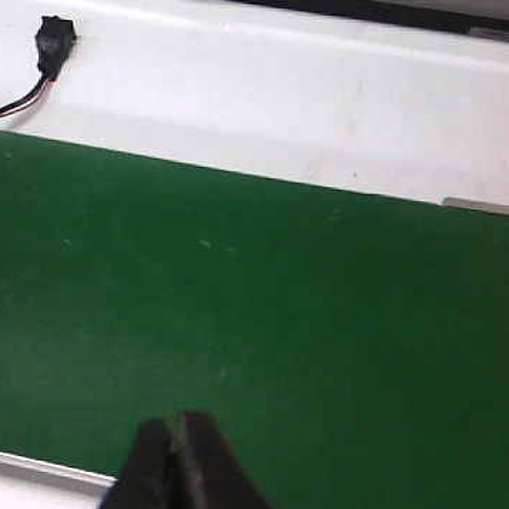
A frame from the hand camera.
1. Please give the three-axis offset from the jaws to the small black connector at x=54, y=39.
left by 7.7 cm, up by 5.8 cm, forward by 36.4 cm
